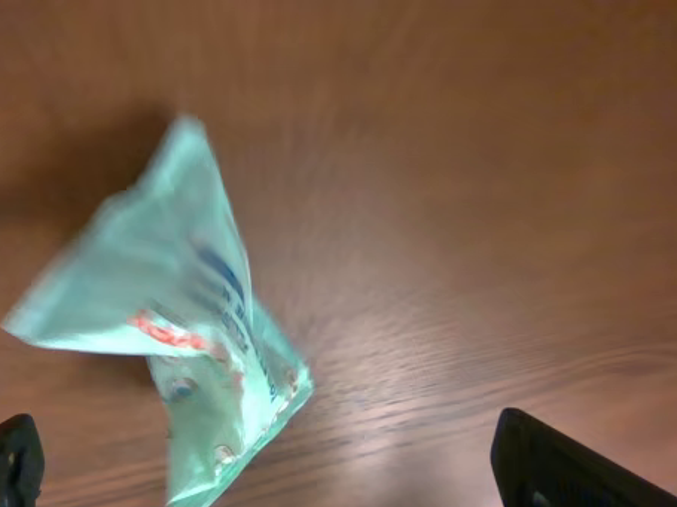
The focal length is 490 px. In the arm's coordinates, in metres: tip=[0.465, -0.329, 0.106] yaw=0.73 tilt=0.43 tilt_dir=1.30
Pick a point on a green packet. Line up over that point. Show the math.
Green packet: pixel (145, 290)
Spot straight below the gripper: (203, 343)
Offset right in the picture ≈ -0.015 m
Offset up in the picture ≈ 0.015 m
Picture right, in the arm's axes = (cos(yaw), sin(yaw)) = (cos(0.73), sin(0.73)) = (0.745, 0.667)
Picture up, in the arm's axes = (-sin(yaw), cos(yaw)) = (-0.667, 0.745)
Move = offset right × picture right + offset up × picture up = -0.015 × (0.745, 0.667) + 0.015 × (-0.667, 0.745) = (-0.021, 0.001) m
Goal = tip + move = (0.465, -0.329) + (-0.021, 0.001) = (0.444, -0.328) m
Distance to move = √((-0.021)² + 0.001²) = 0.021 m
Lined up already (within 0.02 m)? 0.021 ≥ 0.02, so no
